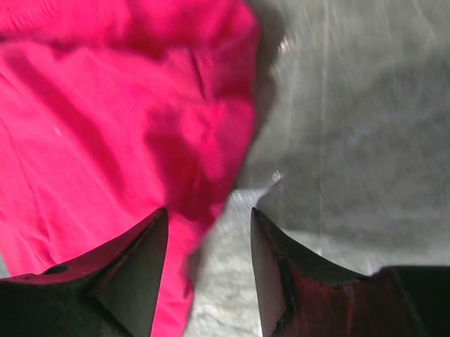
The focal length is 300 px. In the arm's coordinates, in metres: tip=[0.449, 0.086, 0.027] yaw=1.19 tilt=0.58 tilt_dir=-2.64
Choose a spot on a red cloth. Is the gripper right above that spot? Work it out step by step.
Red cloth: pixel (112, 113)
Where the gripper would land: (209, 214)
Error right in the picture: about -0.051 m
Error up in the picture: about 0.046 m
Picture right, in the arm's axes = (cos(yaw), sin(yaw)) = (cos(1.19), sin(1.19)) = (0.372, 0.928)
Picture up, in the arm's axes = (-sin(yaw), cos(yaw)) = (-0.928, 0.372)
Move = error right * picture right + error up * picture up = -0.051 * (0.372, 0.928) + 0.046 * (-0.928, 0.372) = (-0.062, -0.030) m
New position = tip + move = (0.449, 0.086) + (-0.062, -0.030) = (0.387, 0.056) m
Length of the move = sqrt((-0.062)^2 + (-0.030)^2) = 0.069 m
Lined up (within 0.02 m)? 0.069 >= 0.02, so no
